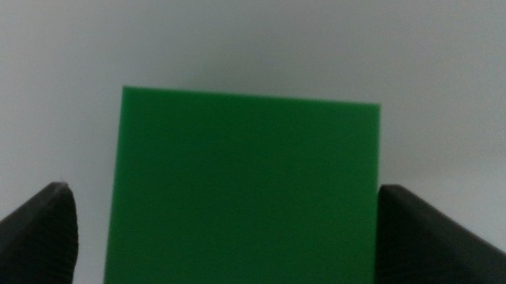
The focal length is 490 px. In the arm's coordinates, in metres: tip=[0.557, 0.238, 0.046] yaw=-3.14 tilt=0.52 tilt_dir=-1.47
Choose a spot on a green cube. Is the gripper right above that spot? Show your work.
Green cube: pixel (247, 186)
Where the gripper would land: (224, 218)
Error right in the picture ~ 0.005 m
Error up in the picture ~ 0.008 m
Picture right, in the arm's axes = (cos(yaw), sin(yaw)) = (cos(-3.14), sin(-3.14)) = (-1.000, -0.002)
Picture up, in the arm's axes = (-sin(yaw), cos(yaw)) = (0.002, -1.000)
Move = error right * picture right + error up * picture up = 0.005 * (-1.000, -0.002) + 0.008 * (0.002, -1.000) = (-0.005, -0.008) m
New position = tip + move = (0.557, 0.238) + (-0.005, -0.008) = (0.552, 0.230) m
Length of the move = sqrt((-0.005)**2 + (-0.008)**2) = 0.009 m
Lined up (within 0.02 m)? 0.009 < 0.02, so yes
